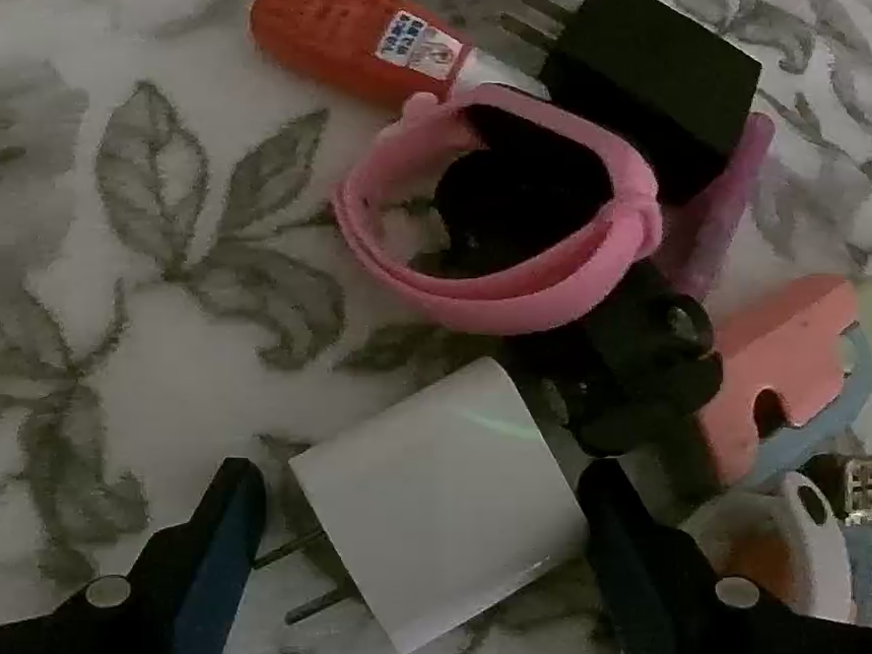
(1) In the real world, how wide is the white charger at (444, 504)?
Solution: roughly 4.1 cm
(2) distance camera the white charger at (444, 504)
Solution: I'd say 10.4 cm.
